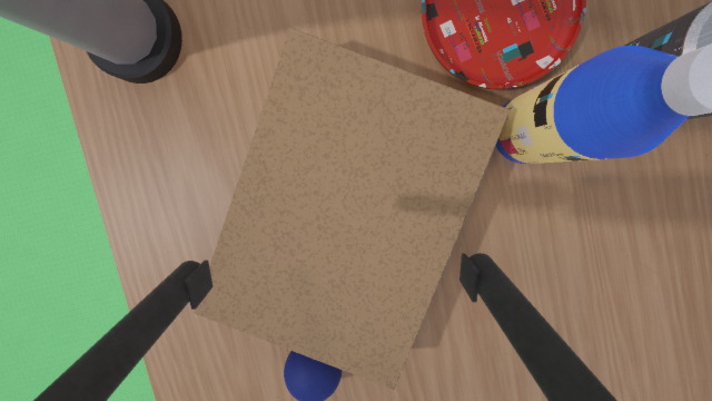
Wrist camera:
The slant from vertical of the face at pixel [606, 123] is 30 deg.
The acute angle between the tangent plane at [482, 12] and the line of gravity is 90 deg.
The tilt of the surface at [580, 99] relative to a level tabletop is 60 deg.
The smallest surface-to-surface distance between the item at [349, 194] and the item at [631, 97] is 1.1 centimeters.
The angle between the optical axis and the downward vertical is 5 deg.
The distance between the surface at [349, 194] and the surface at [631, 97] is 18.3 centimeters.
